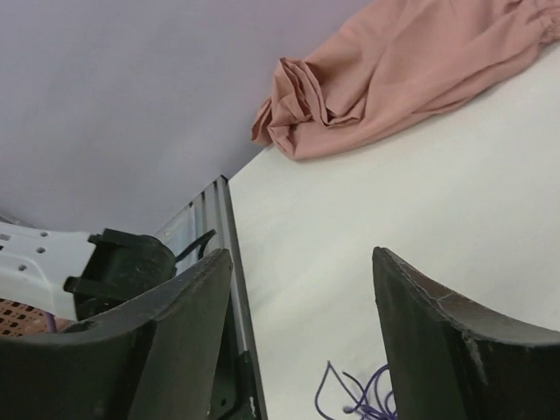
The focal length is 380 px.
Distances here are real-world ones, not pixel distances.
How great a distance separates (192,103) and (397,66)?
318 mm

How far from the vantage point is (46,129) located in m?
0.574

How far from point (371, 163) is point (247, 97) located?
10.84 inches

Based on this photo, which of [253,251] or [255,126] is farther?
[255,126]

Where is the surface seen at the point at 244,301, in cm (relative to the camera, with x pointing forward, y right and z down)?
(41.4, -3.8, 9.9)

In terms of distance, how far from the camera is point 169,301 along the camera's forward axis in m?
0.093

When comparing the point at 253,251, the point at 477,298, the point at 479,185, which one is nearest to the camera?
the point at 477,298

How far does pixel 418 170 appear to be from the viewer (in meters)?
0.351

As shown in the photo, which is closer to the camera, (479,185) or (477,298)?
(477,298)

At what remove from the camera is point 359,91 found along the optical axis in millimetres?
453

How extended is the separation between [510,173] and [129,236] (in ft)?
1.075

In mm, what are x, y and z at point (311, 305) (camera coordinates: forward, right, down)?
(346, 29, 88)

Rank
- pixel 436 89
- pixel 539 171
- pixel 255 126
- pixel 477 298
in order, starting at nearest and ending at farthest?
pixel 477 298 → pixel 539 171 → pixel 436 89 → pixel 255 126

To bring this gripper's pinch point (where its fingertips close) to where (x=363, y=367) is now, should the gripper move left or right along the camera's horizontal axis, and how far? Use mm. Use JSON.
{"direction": "right", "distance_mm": 54}

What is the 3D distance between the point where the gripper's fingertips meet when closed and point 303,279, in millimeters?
231

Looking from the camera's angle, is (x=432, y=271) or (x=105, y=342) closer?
(x=105, y=342)

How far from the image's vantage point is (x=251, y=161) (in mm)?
613

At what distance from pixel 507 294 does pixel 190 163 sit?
0.523m

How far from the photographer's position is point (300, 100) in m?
0.547

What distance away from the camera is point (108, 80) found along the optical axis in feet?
1.811

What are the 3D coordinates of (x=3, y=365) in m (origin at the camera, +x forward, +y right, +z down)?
(0.045, -0.031, 0.018)

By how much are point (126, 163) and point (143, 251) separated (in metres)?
0.325

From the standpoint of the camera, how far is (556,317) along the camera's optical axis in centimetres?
20.9

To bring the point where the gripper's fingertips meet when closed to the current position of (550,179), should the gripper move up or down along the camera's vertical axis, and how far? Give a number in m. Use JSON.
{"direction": "up", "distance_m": 0.039}

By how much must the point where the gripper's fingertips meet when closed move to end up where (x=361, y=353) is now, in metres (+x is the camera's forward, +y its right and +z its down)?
(0.133, 0.054, 0.091)

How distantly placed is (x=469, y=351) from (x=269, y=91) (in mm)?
580

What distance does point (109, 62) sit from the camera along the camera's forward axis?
0.540 m
